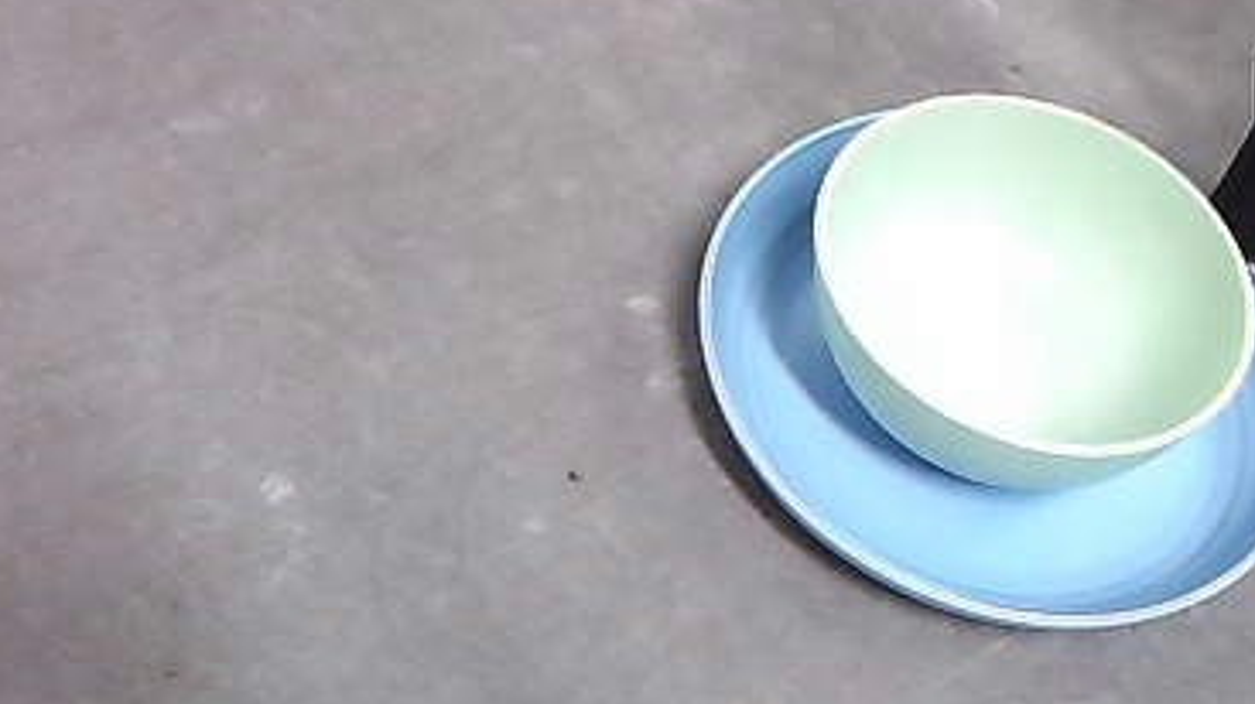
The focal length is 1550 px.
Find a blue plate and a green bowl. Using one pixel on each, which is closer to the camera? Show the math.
Blue plate: at (1133, 548), depth ≈ 47.4 cm
Green bowl: at (1034, 295), depth ≈ 52.6 cm
Comparison: 47.4 < 52.6
Closer: blue plate
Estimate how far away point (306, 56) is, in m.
0.51
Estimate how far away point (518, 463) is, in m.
0.45
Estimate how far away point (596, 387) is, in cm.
46.9
